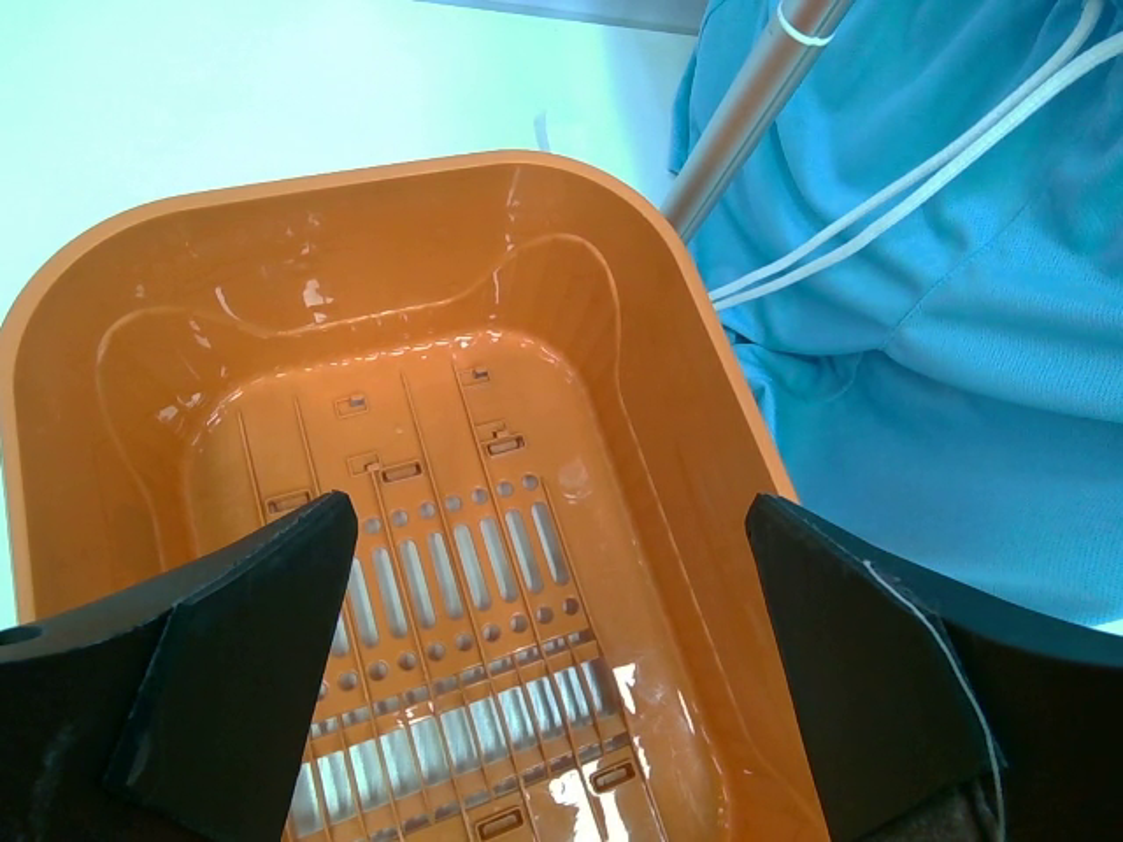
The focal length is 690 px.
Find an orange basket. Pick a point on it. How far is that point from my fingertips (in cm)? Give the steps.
Where the fingertips would meet: at (555, 516), depth ≈ 14.9 cm
Orange basket: at (106, 349), depth ≈ 28.6 cm
Forward = object depth - fingertip depth = 28.6 - 14.9 = 13.7 cm
Right of the fingertips ≈ -19.2 cm
Down from the fingertips ≈ -5.2 cm
Total distance = √(forward² + right² + down²) = √(13.7² + (-19.2)² + (-5.2)²) = 24.2 cm
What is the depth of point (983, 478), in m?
0.335
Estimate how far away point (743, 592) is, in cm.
32.0
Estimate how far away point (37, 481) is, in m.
0.235
